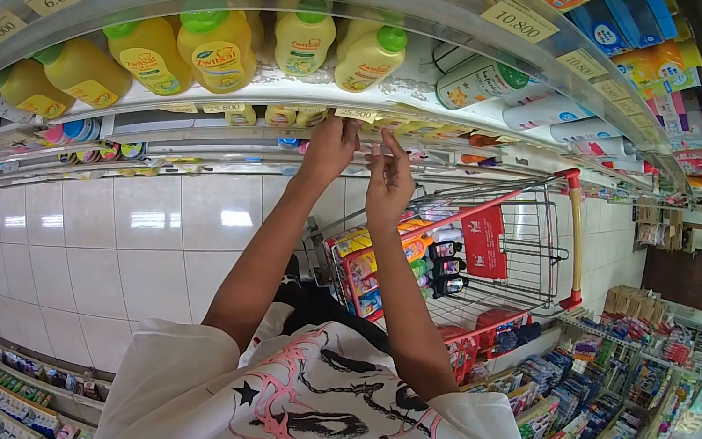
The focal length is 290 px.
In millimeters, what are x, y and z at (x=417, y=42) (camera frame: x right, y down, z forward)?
(95, -244, 336)

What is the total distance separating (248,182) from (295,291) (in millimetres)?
596

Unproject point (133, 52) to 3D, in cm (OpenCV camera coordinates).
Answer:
(-17.6, -13.8, 15.4)

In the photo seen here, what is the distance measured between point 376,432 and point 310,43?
1.249 ft

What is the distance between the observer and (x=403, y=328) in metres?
0.378

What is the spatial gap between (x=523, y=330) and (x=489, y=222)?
1.424 metres

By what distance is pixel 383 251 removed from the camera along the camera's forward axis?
0.416 meters

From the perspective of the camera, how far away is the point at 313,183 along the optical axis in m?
0.390

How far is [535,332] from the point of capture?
5.739 feet

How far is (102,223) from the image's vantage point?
3.837 feet

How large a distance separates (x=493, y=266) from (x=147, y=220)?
157.9cm

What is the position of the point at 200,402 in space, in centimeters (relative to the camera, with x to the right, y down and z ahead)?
(-11.9, 14.8, 17.2)

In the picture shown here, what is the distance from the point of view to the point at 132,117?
42.0 cm

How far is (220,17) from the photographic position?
0.460 feet

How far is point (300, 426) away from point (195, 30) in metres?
0.327

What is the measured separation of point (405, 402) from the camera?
28.1cm

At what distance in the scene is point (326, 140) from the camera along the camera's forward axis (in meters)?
0.395
